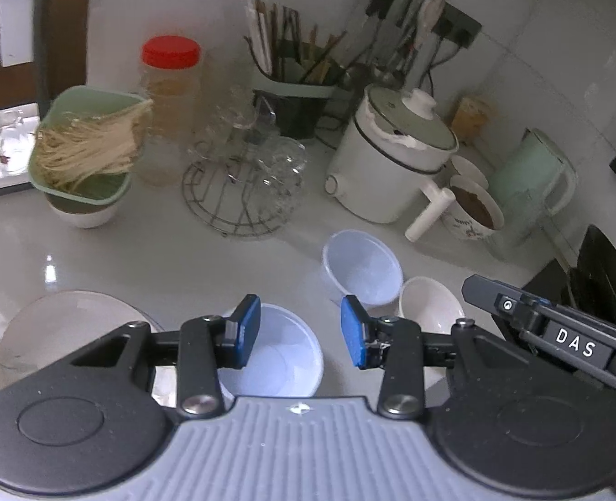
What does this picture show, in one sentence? A black gripper with blue fingertips is above a kitchen counter with bowls, a green basket, a red-lidded jar, glasses on a wire rack and a white pot.
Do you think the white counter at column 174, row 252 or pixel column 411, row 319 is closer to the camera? white counter at column 174, row 252
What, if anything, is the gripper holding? Nothing
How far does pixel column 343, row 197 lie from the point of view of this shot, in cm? 56.3
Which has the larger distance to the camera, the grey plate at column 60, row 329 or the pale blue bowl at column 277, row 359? pale blue bowl
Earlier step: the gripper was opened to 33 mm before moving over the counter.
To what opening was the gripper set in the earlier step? 33 mm
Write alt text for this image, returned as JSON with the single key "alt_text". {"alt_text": "View from above a gripper facing a kitchen counter with bowls, glassware and a white pot"}
